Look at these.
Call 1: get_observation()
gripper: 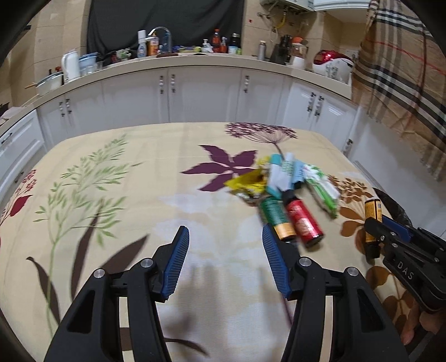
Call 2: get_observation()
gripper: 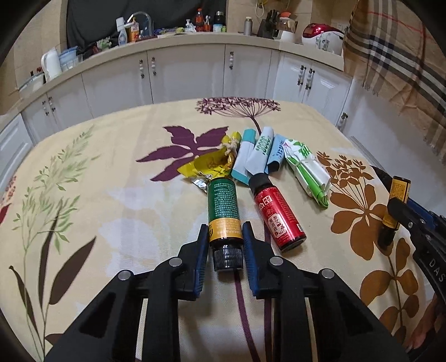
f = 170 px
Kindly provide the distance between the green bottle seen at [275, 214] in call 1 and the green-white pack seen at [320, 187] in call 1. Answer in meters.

0.087m

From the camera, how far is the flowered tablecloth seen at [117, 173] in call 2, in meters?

0.172m

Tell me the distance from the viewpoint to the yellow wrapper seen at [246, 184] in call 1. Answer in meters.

0.206m

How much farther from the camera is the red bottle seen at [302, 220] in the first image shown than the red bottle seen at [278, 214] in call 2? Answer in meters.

0.038m

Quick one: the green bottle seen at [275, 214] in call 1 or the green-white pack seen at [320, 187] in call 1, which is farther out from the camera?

the green-white pack

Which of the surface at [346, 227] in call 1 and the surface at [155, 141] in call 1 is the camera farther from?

the surface at [155, 141] in call 1

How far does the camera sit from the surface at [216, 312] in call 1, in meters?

0.109m

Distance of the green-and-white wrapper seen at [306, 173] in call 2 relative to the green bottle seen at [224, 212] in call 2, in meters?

0.094m

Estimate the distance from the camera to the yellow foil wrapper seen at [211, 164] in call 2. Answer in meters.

0.165m

